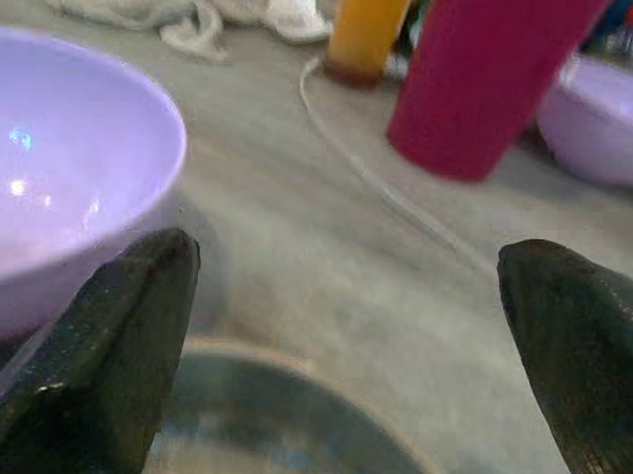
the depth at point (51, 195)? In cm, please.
Maybe 19.0 cm.
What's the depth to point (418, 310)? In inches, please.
Its depth is about 8.3 in.
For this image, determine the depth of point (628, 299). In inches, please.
The depth is 2.8 in.
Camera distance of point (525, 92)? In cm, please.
Somewhere near 26.1 cm.
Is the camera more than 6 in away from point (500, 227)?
yes
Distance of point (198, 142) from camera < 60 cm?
yes
